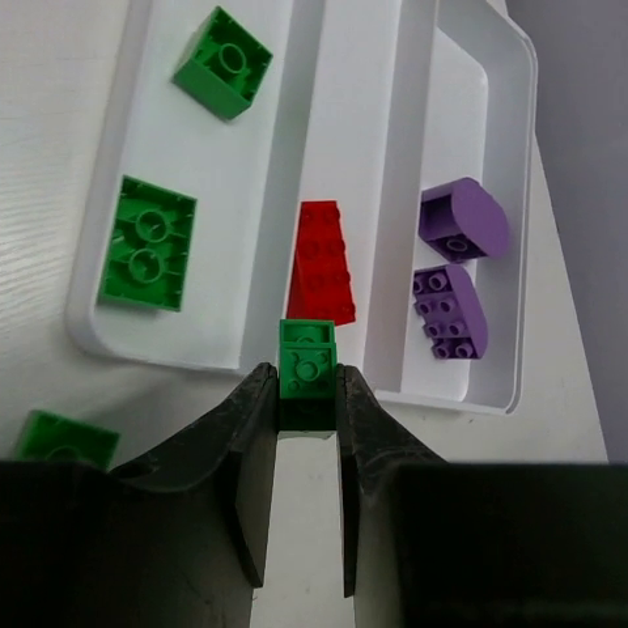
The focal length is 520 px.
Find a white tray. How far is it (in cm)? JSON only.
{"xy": [340, 124], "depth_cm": 29.5}
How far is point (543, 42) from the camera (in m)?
0.48
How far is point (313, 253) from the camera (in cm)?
25.2
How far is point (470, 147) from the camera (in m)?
0.38
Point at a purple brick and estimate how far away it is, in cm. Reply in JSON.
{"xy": [462, 225], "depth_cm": 31.2}
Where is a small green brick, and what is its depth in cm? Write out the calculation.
Location: (224, 66)
Edges: (199, 101), (249, 34)
Apparent size = sqrt((249 - 199)**2 + (101 - 34)**2) = 84 px
Real size ~ 3.8 cm
Depth = focal length * real size / apparent size = 520 * 3.8 / 84 = 23.5 cm
